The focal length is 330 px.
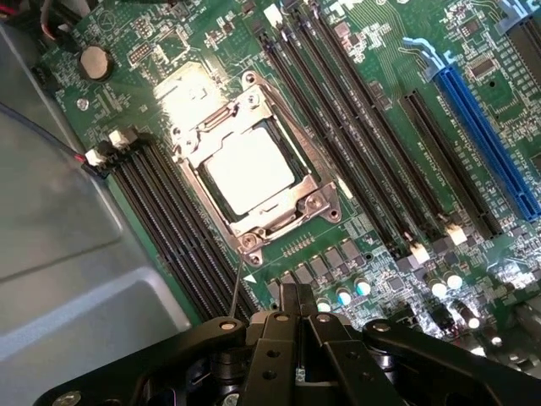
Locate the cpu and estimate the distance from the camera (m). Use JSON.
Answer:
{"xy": [246, 172], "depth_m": 0.198}

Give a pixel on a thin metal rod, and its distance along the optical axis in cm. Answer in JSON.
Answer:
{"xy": [236, 292], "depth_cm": 21.1}

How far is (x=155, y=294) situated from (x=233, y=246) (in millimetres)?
62

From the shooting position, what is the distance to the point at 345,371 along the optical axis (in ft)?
0.258

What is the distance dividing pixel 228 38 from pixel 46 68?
129 millimetres

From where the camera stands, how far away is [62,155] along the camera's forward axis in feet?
0.683

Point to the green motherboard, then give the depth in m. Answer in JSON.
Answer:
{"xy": [380, 127], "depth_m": 0.184}

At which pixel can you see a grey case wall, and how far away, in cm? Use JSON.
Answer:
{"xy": [77, 255], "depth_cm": 17.8}

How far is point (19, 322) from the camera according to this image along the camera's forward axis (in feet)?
0.441

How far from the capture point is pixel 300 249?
205 mm

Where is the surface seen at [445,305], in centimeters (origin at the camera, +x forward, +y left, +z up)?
(19.3, -10.3, -5.8)

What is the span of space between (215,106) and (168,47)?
48 millimetres

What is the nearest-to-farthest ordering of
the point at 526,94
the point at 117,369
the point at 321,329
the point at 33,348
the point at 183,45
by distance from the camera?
the point at 117,369 → the point at 321,329 → the point at 33,348 → the point at 526,94 → the point at 183,45

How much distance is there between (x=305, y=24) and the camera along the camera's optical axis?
18.5 cm

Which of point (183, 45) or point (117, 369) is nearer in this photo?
point (117, 369)

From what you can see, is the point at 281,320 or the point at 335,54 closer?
the point at 281,320

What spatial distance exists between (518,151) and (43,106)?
11.30 inches

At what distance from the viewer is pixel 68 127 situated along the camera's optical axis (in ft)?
0.733

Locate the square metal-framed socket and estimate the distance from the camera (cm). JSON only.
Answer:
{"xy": [314, 205], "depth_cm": 19.4}

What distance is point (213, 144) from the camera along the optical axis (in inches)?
7.93

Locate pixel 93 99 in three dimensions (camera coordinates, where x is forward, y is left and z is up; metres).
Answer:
(0.221, 0.119, 0.072)

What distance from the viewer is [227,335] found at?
101 millimetres
